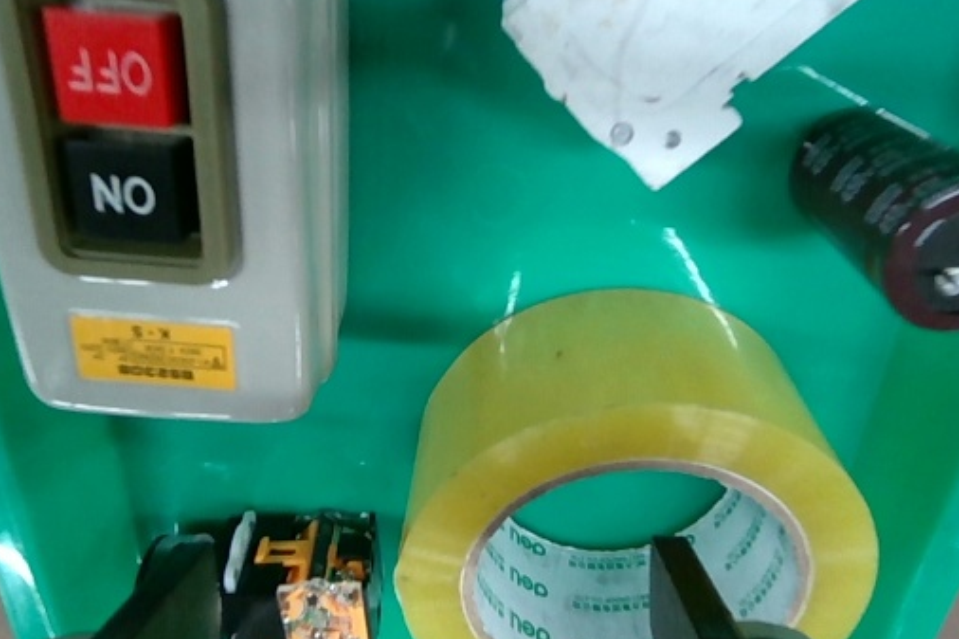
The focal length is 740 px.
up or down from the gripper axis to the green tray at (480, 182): up
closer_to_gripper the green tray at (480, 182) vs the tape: the tape
